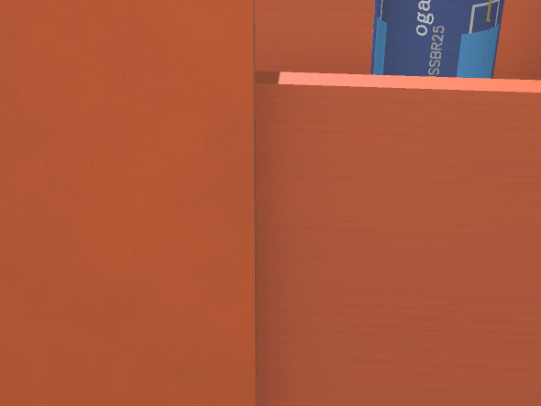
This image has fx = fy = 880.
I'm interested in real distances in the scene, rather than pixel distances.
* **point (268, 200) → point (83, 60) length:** 63 mm
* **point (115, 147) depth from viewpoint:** 227 mm
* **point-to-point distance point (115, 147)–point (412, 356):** 112 mm
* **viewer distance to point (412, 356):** 269 mm
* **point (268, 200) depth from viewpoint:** 244 mm
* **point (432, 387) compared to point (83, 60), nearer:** Point (83, 60)
